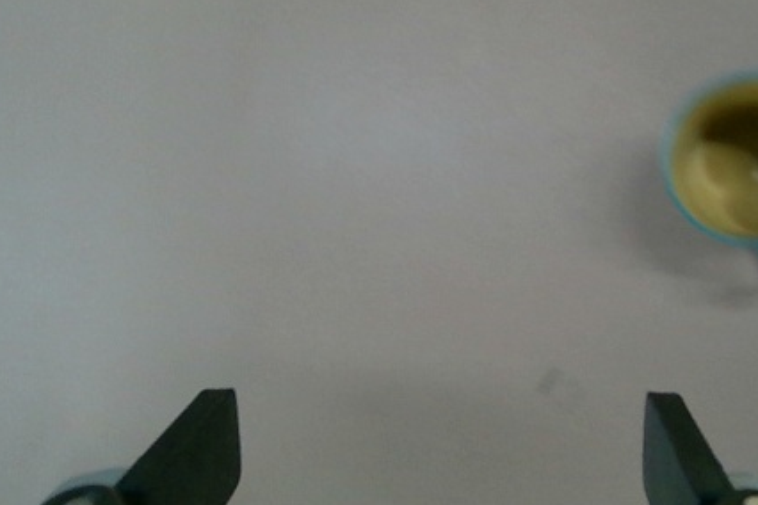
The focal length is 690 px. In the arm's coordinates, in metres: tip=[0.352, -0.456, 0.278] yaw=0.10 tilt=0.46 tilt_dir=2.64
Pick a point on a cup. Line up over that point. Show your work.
Cup: at (753, 153)
Where the gripper would land: (645, 339)
Offset right in the picture ≈ 0.072 m
Offset up in the picture ≈ 0.106 m
Picture right, in the arm's axes = (cos(yaw), sin(yaw)) = (cos(0.10), sin(0.10)) = (0.995, 0.100)
Picture up, in the arm's axes = (-sin(yaw), cos(yaw)) = (-0.100, 0.995)
Move = offset right * picture right + offset up * picture up = 0.072 * (0.995, 0.100) + 0.106 * (-0.100, 0.995) = (0.061, 0.113) m
Target = tip + move = (0.352, -0.456) + (0.061, 0.113) = (0.413, -0.343) m
Length of the move = sqrt(0.061^2 + 0.113^2) = 0.128 m
Lined up to begin with (within 0.02 m)? 0.128 >= 0.02, so no
